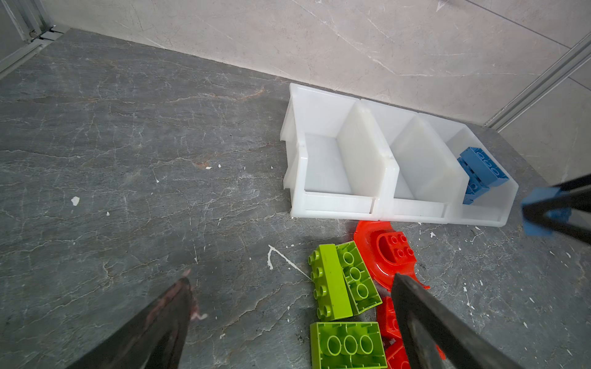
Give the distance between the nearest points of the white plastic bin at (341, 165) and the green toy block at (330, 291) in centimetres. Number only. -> 4.0
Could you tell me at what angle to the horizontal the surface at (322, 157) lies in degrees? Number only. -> 1
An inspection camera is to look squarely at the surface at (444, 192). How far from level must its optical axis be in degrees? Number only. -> 1
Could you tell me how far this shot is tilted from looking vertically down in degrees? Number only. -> 40
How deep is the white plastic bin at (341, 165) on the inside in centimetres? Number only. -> 7.9
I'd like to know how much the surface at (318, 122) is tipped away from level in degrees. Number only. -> 90
